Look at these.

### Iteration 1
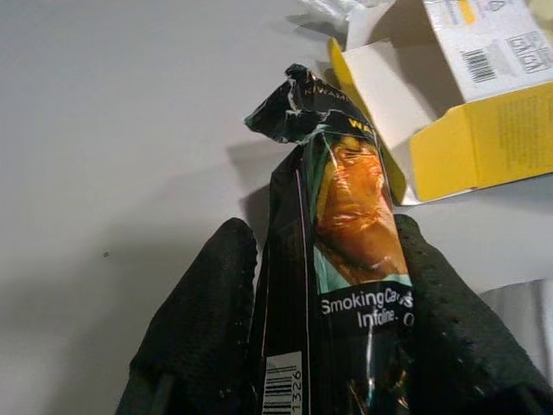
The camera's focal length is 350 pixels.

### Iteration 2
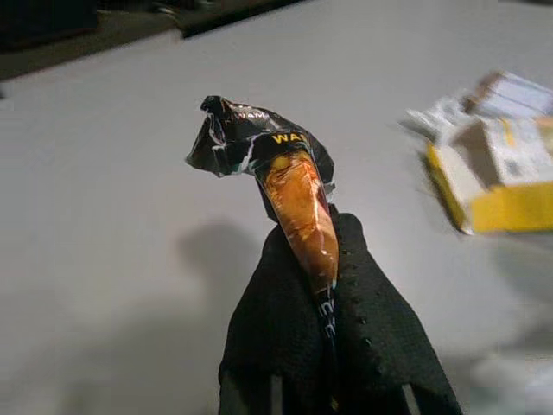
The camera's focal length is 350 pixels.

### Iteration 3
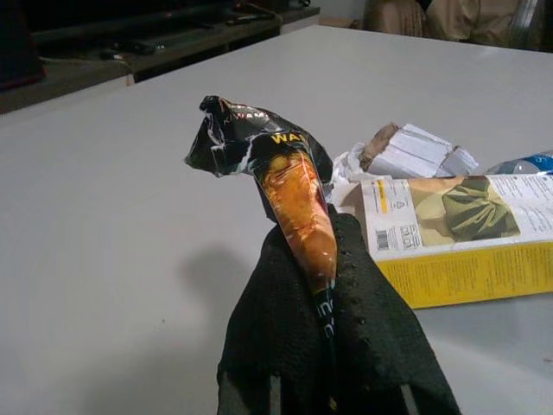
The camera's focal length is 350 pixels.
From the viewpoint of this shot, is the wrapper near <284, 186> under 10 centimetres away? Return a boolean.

true

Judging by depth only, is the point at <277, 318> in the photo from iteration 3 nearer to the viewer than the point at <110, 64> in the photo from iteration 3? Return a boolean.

true

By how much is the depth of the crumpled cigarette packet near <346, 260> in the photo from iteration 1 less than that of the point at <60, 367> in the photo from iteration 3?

12.4 centimetres

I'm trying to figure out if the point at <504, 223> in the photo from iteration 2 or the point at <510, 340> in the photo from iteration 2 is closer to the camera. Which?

the point at <510, 340> in the photo from iteration 2

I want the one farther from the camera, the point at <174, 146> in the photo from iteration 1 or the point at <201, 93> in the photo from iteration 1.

the point at <201, 93> in the photo from iteration 1

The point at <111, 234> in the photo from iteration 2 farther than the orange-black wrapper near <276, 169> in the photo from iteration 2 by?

approximately 15.7 centimetres

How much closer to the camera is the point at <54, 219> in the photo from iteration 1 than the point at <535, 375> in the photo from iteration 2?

4.1 centimetres

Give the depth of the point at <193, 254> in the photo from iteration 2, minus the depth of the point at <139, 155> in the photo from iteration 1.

7.7 centimetres

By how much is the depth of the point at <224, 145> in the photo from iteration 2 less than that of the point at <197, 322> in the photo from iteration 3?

13.7 centimetres

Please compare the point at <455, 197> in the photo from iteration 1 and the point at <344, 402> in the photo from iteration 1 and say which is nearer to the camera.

the point at <344, 402> in the photo from iteration 1

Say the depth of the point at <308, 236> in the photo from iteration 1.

approximately 7.3 centimetres

